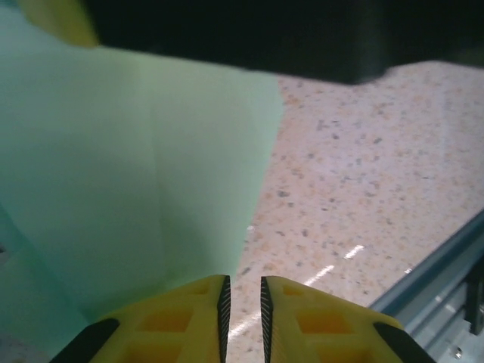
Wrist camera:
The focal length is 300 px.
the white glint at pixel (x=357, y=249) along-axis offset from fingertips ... 5.9 cm.
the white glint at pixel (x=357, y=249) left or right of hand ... Right.
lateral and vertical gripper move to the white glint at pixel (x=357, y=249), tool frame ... 6.0 cm to the right; 3.2 cm down.
